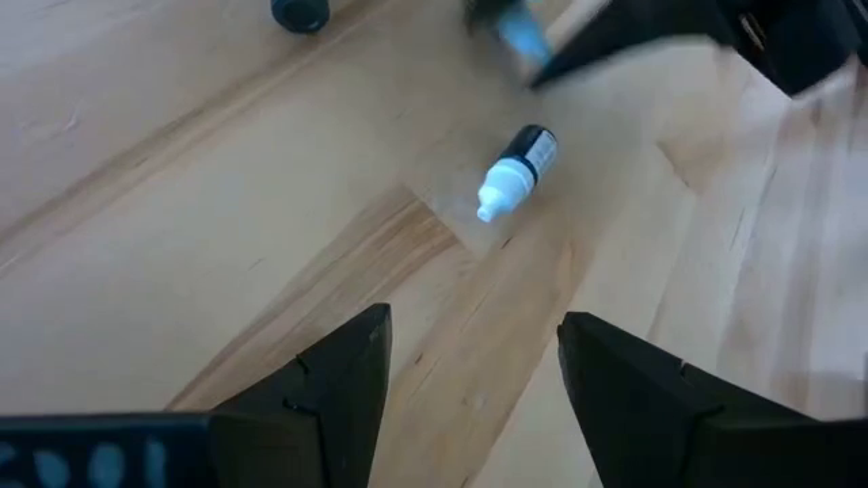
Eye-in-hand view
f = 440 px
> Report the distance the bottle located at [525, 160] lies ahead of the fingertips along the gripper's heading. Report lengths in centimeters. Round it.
about 8 cm
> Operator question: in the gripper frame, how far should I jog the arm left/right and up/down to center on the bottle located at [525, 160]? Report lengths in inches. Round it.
right: 1 in, then up: 1 in
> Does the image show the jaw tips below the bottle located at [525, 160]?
yes
